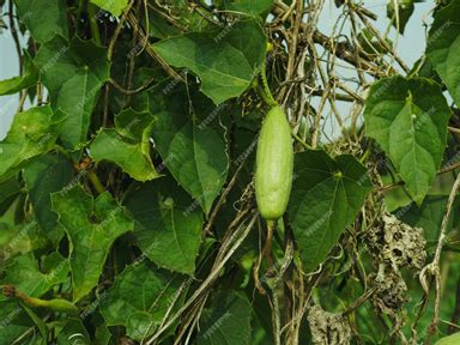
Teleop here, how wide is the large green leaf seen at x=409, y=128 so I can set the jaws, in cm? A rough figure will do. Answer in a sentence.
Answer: To grasp the large green leaf seen at x=409, y=128, the gripper must open about 7 centimeters.
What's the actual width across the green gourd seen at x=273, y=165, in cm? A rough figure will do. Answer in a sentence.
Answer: The green gourd seen at x=273, y=165 has a width of 3 centimeters.
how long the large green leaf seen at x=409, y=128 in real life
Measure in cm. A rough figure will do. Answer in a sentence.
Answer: End to end, the large green leaf seen at x=409, y=128 spans about 10 centimeters.
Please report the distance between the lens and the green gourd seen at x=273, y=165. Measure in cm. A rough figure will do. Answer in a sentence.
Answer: The distance from the camera to the green gourd seen at x=273, y=165 comes out to 91 centimeters.
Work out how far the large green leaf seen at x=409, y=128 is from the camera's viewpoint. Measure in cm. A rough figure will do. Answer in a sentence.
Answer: The range from the camera to the large green leaf seen at x=409, y=128 is 98 centimeters.
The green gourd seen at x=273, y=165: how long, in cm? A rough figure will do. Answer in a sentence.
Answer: Judging from the image, the green gourd seen at x=273, y=165 is about 9 centimeters long.
